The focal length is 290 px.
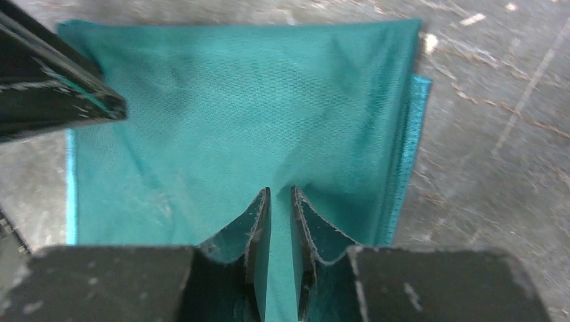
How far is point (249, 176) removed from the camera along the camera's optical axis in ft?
0.558

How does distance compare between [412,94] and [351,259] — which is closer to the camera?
[351,259]

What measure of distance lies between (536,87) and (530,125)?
0.015 meters

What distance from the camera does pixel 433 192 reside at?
13.4 centimetres

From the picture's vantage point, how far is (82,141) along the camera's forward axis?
0.223 metres

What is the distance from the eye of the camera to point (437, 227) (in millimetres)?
135

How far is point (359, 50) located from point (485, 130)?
0.213 ft

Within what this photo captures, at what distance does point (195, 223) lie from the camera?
0.191 m

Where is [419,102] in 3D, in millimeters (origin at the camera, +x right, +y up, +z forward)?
(61, 27, 131)

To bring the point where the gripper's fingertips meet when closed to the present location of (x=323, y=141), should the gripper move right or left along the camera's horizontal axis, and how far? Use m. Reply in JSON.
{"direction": "right", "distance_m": 0.022}

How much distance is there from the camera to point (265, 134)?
162 mm

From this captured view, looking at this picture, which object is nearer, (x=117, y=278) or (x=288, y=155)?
(x=117, y=278)

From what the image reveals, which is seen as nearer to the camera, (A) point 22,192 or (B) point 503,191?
(B) point 503,191

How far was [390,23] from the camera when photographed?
5.13 inches

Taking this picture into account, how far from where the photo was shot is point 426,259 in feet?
0.109

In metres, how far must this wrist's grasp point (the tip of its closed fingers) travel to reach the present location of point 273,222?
0.024

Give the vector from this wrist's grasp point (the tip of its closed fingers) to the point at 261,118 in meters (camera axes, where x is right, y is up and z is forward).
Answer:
(-0.010, 0.041, 0.012)

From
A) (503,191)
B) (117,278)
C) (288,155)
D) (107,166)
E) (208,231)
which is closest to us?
(117,278)

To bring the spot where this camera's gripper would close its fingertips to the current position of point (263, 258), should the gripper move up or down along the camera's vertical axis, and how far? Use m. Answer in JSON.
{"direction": "down", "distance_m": 0.018}

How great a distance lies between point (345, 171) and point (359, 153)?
1.1 cm

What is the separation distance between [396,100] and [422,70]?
0.057ft

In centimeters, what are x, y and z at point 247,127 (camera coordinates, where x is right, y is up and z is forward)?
(-2.0, 2.0, 16.6)

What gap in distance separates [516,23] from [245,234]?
0.435 feet

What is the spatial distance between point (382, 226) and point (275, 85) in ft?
0.298

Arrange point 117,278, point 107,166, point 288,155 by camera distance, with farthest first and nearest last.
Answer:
point 107,166 → point 288,155 → point 117,278

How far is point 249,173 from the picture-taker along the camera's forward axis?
0.170 metres

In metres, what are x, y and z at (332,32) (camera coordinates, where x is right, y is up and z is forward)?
(0.024, 0.063, 0.140)
